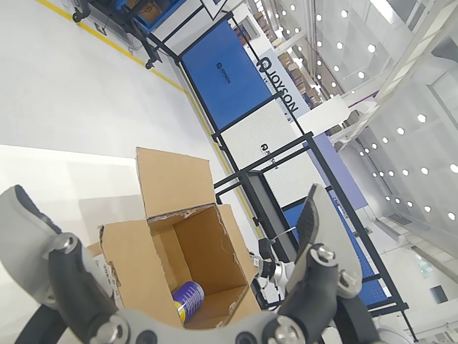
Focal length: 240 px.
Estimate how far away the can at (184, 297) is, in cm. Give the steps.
True size ~ 6.5 cm
Edge pixels: (176, 289), (197, 310)
Size in the image = sqrt((197 - 176)**2 + (310 - 289)**2) = 30 px
Depth = focal length * true size / size in the image = 240 * 6.5 / 30 = 52.0 cm
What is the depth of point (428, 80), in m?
3.71
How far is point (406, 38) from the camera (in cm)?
342.7
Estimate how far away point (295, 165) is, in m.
3.08
